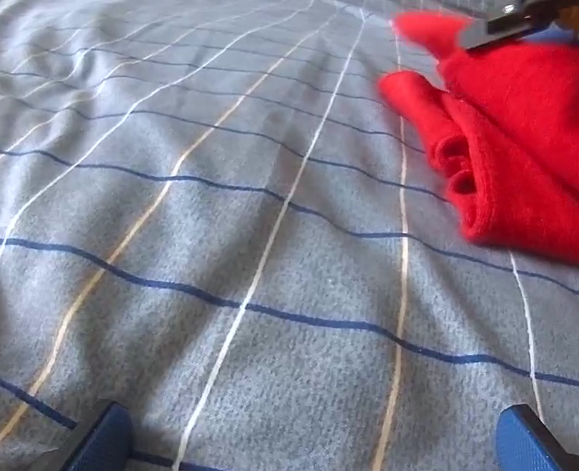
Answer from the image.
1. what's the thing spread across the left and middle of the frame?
Grey fabric with a grid of lines
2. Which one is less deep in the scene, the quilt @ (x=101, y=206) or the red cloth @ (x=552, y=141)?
The quilt.
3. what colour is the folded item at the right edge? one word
Red
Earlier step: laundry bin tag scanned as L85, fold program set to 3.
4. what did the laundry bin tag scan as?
L85
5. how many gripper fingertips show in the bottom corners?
There are two gripper fingertips in the bottom corners.
